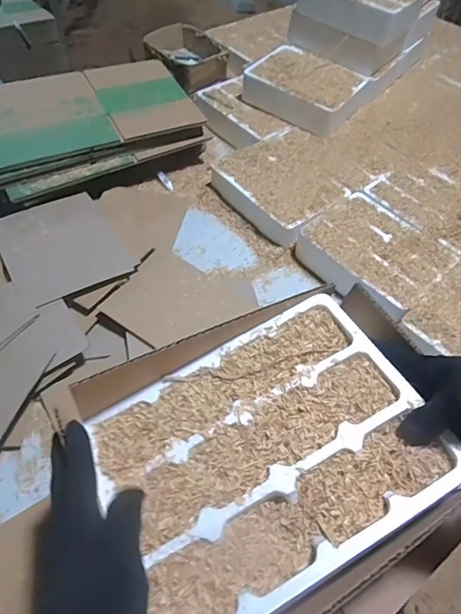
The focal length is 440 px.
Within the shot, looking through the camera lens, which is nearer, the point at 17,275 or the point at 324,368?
the point at 324,368

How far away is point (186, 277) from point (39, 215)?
297 millimetres

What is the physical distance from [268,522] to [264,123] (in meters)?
0.90

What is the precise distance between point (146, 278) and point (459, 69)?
3.515 feet

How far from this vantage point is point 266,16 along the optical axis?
51.52 inches

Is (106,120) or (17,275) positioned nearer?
(17,275)

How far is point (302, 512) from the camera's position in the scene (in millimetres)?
308

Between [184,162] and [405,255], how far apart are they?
533mm

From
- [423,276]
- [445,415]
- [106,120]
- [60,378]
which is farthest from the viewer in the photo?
[106,120]

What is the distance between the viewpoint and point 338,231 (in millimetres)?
813

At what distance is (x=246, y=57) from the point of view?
1.17 m

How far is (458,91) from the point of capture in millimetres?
1121

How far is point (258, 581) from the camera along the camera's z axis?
0.29 m

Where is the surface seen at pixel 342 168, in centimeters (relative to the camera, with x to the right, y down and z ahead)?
(23.5, -29.2, 91.5)

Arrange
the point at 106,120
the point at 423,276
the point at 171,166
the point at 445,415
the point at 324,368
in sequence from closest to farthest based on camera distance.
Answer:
the point at 445,415 < the point at 324,368 < the point at 423,276 < the point at 106,120 < the point at 171,166

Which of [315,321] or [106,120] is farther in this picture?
[106,120]

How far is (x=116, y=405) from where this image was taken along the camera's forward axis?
374 millimetres

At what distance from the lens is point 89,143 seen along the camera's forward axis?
2.790 ft

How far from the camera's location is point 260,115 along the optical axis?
1.02 m

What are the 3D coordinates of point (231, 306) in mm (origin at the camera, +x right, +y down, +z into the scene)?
(2, -1, 767)

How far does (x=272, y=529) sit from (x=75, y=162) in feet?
2.43

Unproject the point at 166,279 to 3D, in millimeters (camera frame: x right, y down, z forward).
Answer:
(-111, -48, 777)

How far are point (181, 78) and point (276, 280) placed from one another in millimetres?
574
